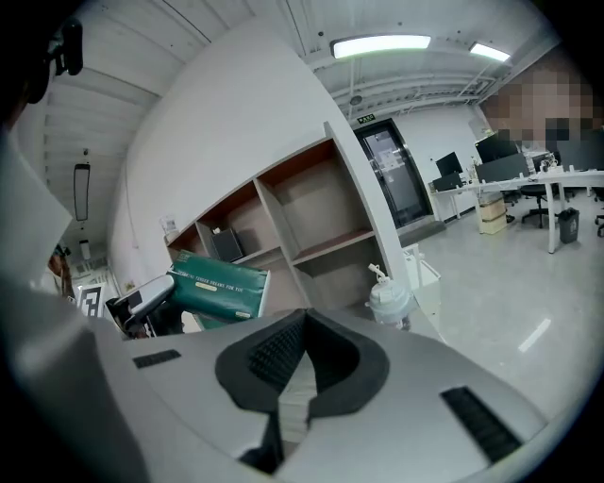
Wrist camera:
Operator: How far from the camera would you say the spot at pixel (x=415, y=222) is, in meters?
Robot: It's 2.629 meters away.
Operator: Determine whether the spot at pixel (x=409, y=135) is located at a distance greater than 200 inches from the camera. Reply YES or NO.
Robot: NO
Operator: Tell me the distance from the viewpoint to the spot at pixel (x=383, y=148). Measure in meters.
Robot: Its depth is about 2.602 meters.
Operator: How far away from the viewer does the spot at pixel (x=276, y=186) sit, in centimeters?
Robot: 50.1 centimeters.
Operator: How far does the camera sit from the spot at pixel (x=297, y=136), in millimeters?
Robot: About 451 millimeters from the camera.
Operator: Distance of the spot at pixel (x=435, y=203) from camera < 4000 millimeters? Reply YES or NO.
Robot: YES
